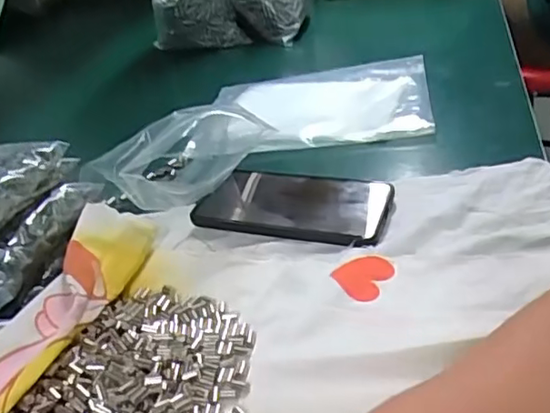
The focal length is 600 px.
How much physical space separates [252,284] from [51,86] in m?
0.909

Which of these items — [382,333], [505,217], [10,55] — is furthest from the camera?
[10,55]

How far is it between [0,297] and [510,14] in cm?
109.4

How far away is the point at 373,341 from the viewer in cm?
36.9

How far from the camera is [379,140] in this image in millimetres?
595

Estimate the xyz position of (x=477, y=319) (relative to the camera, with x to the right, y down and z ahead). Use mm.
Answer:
(128, 71, 374)

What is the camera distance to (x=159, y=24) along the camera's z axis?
3.022ft

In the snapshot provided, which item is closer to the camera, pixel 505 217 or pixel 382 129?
pixel 505 217

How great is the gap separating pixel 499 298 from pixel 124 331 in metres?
0.252

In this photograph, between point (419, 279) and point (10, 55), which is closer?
point (419, 279)

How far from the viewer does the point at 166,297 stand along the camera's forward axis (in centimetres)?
44.4

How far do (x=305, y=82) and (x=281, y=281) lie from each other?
0.358 m

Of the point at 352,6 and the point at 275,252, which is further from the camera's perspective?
the point at 352,6

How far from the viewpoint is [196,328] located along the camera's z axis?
406mm

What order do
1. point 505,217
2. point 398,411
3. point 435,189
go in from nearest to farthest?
1. point 398,411
2. point 505,217
3. point 435,189

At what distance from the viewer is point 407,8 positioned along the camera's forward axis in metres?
0.951

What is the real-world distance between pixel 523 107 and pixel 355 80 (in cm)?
20.1

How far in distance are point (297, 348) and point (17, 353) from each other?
0.174 metres

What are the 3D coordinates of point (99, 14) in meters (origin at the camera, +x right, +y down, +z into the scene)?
(-0.321, -0.352, 1.103)

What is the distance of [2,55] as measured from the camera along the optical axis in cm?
116.5

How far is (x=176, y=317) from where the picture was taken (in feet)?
1.387

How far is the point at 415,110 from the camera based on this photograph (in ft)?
1.996

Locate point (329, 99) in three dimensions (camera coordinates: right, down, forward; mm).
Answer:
(64, -125, 695)
